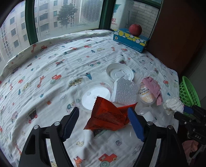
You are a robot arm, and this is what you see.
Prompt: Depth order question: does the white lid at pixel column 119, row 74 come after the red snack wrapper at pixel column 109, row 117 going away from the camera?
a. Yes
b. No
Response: a

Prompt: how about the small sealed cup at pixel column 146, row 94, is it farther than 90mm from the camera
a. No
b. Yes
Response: b

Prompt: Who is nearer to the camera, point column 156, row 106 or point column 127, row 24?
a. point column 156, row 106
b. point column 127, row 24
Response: a

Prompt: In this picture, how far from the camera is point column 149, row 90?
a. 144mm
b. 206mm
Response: b

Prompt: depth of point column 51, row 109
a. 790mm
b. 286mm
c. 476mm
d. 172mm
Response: d

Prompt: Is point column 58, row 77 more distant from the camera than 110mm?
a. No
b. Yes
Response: b

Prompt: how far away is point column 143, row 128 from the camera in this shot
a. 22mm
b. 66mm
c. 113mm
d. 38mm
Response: b

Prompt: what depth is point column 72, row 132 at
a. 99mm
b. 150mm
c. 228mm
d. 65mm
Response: b

